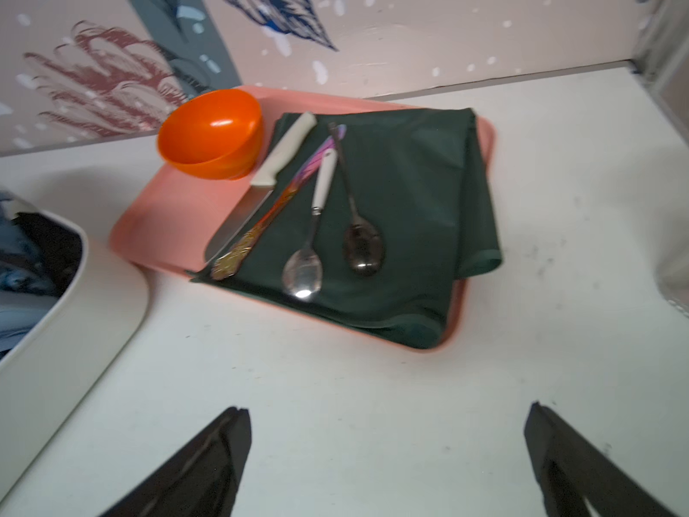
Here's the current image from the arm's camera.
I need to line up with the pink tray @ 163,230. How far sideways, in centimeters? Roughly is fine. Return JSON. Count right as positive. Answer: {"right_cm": -25}
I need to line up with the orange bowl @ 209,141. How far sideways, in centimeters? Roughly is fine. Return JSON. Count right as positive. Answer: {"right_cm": -21}
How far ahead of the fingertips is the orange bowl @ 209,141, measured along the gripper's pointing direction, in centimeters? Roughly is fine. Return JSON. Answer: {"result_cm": 29}
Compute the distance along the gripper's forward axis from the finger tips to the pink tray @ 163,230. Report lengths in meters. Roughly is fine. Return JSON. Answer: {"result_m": 0.23}
